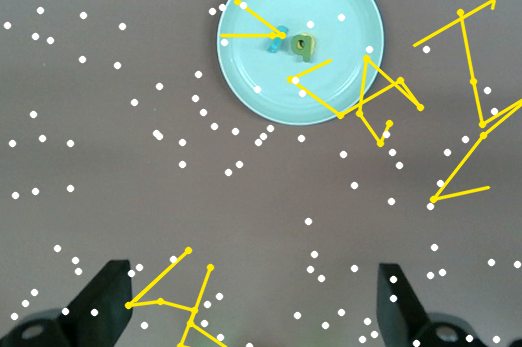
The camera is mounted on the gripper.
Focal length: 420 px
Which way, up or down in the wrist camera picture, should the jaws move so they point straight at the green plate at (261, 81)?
Up, in the image.
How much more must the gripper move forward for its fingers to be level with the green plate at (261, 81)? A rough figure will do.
It's 377 mm.
